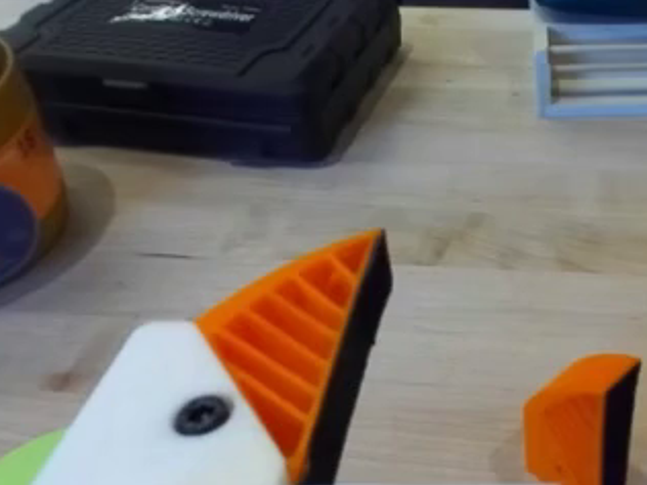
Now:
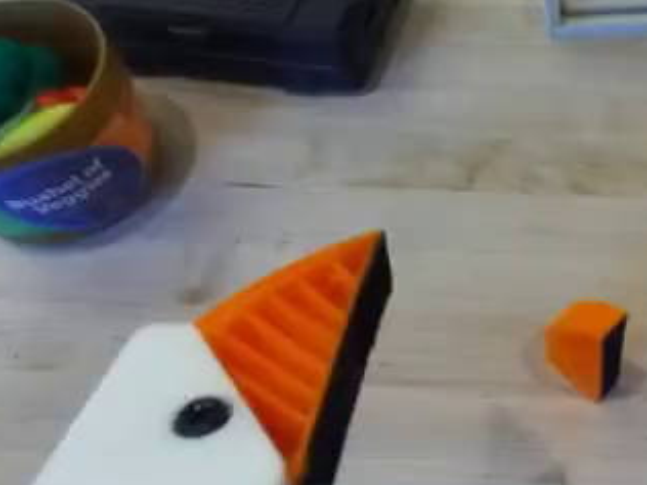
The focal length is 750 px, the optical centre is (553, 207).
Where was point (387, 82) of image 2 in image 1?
[351, 156]
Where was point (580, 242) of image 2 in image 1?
[571, 324]
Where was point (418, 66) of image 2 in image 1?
[388, 141]
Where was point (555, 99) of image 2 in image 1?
[544, 174]
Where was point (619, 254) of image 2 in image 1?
[621, 338]
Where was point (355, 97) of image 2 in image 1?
[311, 168]
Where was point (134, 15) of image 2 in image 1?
[66, 68]
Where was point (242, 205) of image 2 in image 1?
[153, 276]
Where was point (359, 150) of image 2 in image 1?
[307, 221]
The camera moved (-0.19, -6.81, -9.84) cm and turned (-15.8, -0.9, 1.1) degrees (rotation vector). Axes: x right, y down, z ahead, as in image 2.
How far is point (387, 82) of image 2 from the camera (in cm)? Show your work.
Match in image 1: (351, 156)
Lens distortion: small
With the camera's turn undone = (351, 156) rotated by (15.8, 0.9, -1.1) degrees = (349, -57)
Shift in y = -57 - 82 = -139 px
Pixels from centre = -57 - 207 = -264 px
Depth = (focal length * move down - pixels from centre * move ahead) / shift = (750 * (-6.81) - (-264) * (-9.84)) / (-139) = (-5107.5 - 2597.76) / (-139) = -7705.26 / (-139) = 55.4 cm
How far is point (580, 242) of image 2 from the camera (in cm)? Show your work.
Match in image 1: (571, 324)
Lens distortion: small
With the camera's turn undone = (571, 324) rotated by (15.8, 0.9, -1.1) degrees = (583, 115)
Shift in y = 115 - 242 = -127 px
Pixels from centre = 115 - 207 = -92 px
Depth = (focal length * move down - pixels from centre * move ahead) / shift = (750 * (-6.81) - (-92) * (-9.84)) / (-127) = (-5107.5 - 905.28) / (-127) = -6012.78 / (-127) = 47.3 cm
